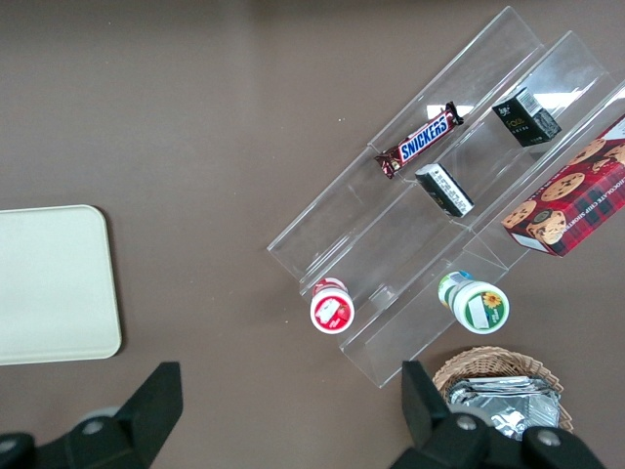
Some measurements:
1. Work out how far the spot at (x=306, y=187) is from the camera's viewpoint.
~615 mm.
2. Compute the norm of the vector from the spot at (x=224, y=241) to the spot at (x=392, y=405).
~389 mm.
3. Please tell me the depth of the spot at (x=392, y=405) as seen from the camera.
~651 mm.
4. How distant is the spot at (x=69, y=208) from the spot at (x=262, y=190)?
~309 mm.
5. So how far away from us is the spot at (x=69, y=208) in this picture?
~623 mm.
